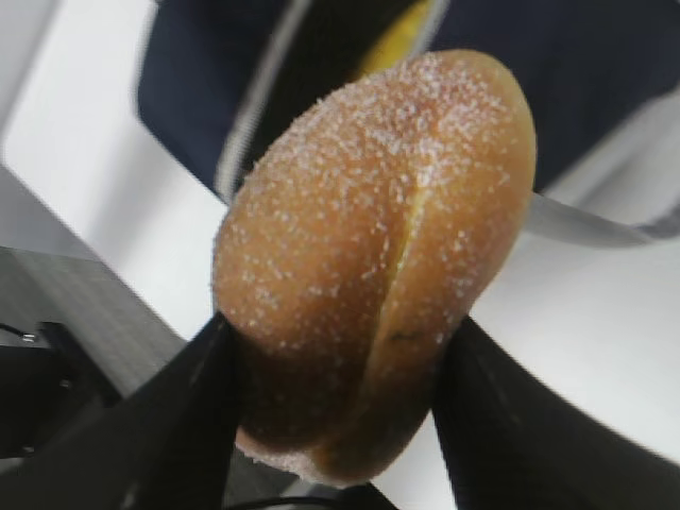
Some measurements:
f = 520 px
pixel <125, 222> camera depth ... 22.4 inches
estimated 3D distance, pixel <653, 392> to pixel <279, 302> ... 11.3 inches
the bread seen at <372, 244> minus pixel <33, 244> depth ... -28.5 inches
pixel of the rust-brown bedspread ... Rust-brown bedspread not visible
